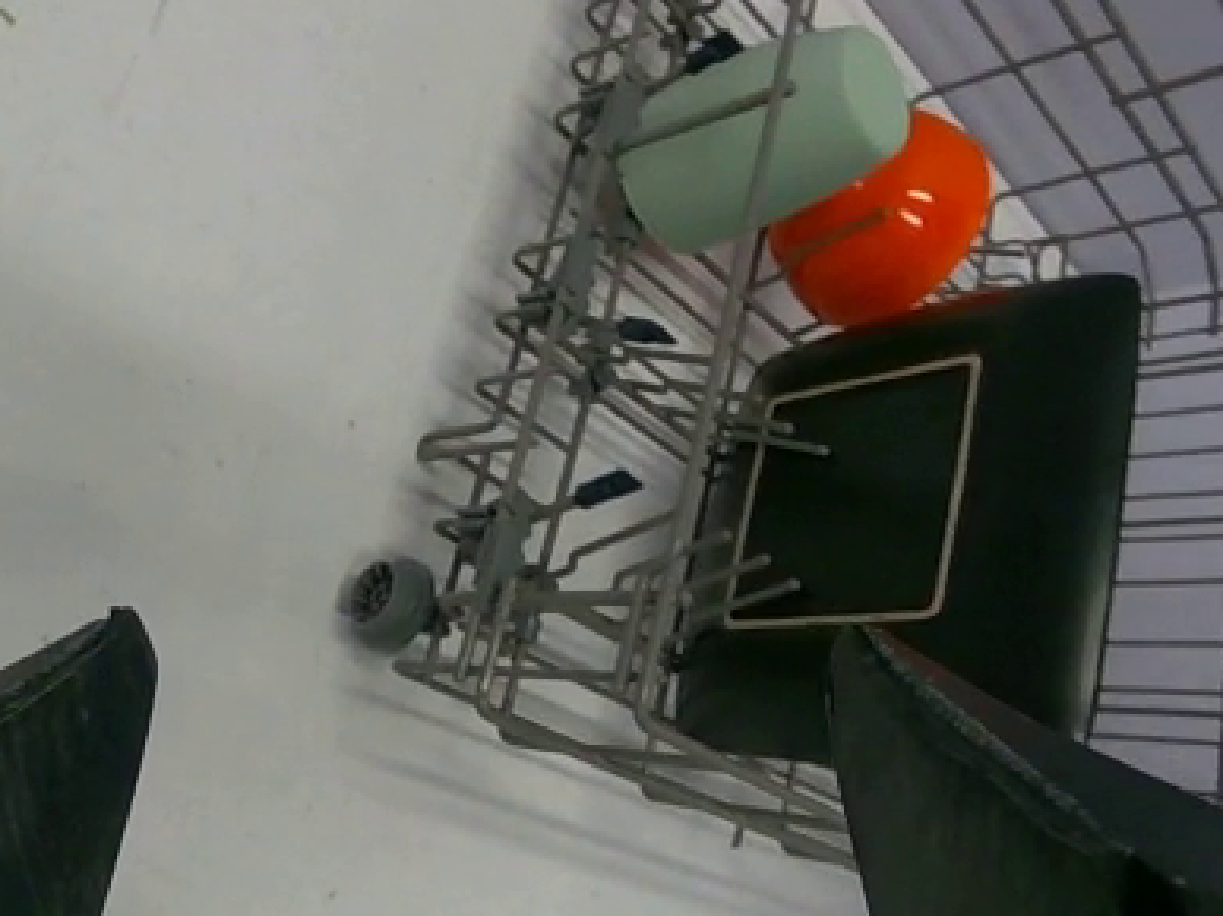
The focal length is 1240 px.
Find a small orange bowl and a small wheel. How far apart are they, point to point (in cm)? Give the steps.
Small orange bowl: pixel (880, 241), depth ≈ 55.5 cm
Small wheel: pixel (390, 601), depth ≈ 44.5 cm
Offset across the image ≈ 25.7 cm
Depth offset = 55.5 - 44.5 = 11.0 cm
Straight-line distance = sqrt(offset across the image^2 + depth offset^2) = sqrt(25.7^2 + 11.0^2) = 28.0 cm
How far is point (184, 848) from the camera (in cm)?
42.3
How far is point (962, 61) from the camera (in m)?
0.760
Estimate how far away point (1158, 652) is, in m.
0.876
